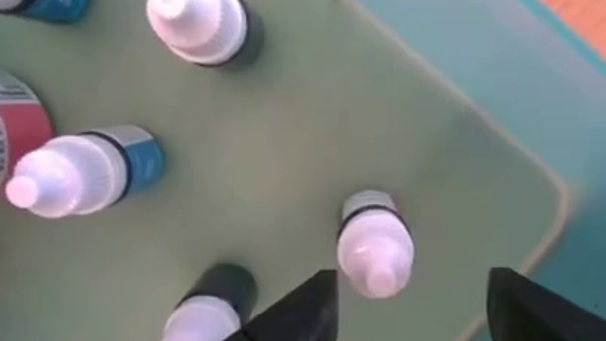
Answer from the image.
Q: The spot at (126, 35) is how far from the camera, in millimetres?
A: About 138 mm
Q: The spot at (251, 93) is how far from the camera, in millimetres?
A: About 138 mm
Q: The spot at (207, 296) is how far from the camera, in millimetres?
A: About 123 mm
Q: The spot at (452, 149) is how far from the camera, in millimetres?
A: About 137 mm
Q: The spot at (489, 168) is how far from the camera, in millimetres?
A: About 137 mm
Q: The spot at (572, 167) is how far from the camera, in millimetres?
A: About 133 mm
